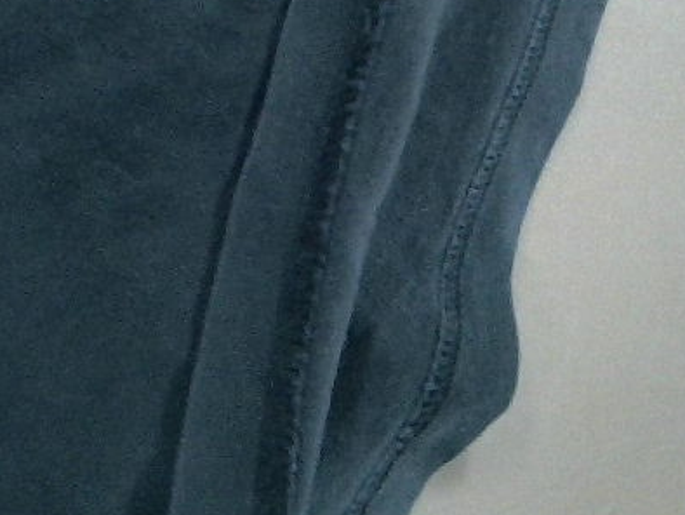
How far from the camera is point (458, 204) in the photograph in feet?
0.558

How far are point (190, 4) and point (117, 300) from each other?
0.057 metres

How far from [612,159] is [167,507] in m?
0.125

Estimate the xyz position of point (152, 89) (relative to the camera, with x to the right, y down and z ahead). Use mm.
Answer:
(-35, -31, 145)

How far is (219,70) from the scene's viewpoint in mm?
148

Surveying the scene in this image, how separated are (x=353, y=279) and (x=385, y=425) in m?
0.030

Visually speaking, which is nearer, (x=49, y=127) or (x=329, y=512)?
(x=49, y=127)

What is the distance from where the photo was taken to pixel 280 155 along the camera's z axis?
0.498 feet

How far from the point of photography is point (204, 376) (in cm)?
15.2

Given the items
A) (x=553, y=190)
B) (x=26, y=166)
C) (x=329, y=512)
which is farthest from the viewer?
(x=553, y=190)

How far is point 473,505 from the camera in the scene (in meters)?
0.189

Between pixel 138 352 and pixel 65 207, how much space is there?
3.0 centimetres

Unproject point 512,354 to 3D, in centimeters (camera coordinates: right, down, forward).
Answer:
(3.6, 2.0, 17.7)

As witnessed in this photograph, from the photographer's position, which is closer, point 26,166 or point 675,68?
point 26,166

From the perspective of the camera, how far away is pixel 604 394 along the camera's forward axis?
19.8 cm

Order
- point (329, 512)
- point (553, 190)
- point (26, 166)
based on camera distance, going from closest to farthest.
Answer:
point (26, 166) → point (329, 512) → point (553, 190)

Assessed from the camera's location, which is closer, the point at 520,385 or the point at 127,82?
the point at 127,82

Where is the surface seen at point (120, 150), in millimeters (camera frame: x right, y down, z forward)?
(-41, -20, 145)

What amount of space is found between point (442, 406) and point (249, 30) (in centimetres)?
8.3

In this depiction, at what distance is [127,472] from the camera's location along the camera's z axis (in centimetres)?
15.2

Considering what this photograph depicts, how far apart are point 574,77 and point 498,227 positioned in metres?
0.039

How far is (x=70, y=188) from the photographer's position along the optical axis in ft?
0.470

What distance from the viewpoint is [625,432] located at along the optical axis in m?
0.202
